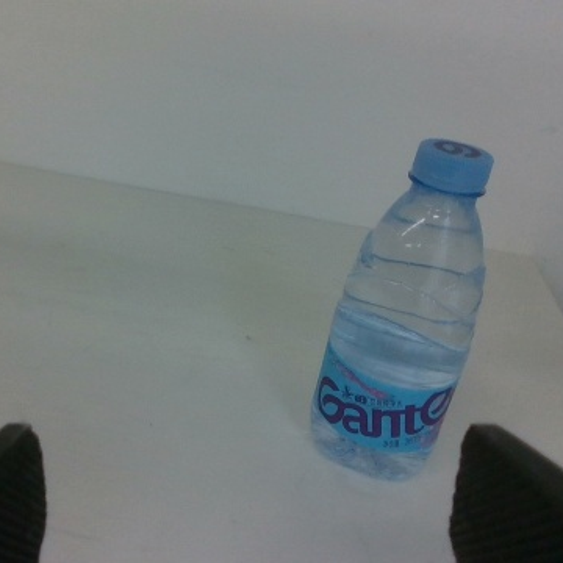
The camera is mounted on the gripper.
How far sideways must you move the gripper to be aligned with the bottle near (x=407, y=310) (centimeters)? I'd say 7.7 cm to the right.
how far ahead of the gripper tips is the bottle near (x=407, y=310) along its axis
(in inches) About 7.5 in, forward only.
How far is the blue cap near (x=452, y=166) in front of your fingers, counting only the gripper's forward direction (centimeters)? Something like 18.8 cm.
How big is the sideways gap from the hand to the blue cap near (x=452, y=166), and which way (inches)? Estimate: 3.5 in to the right.
